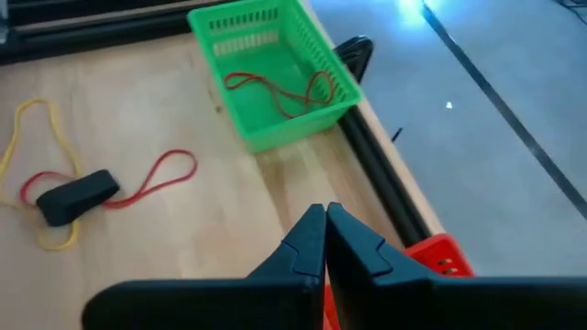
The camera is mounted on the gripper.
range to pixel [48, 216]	0.222 metres
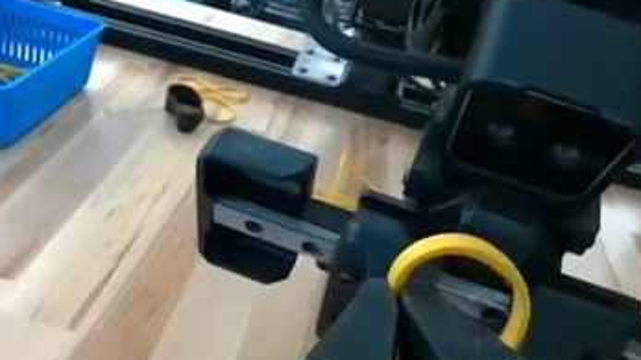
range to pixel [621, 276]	0.477 metres
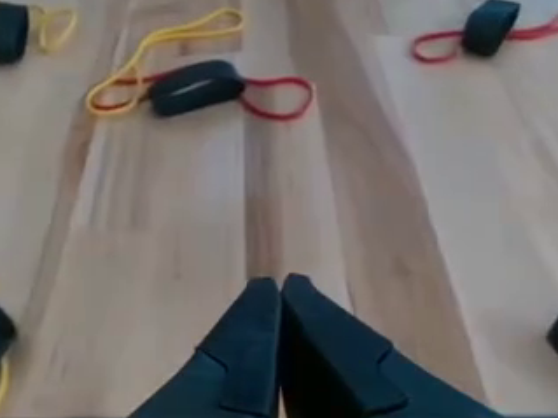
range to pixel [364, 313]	0.239 metres
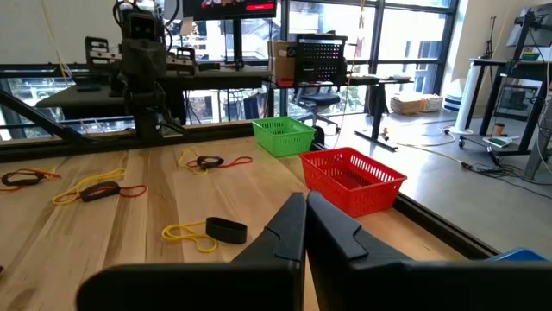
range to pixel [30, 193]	0.470 metres
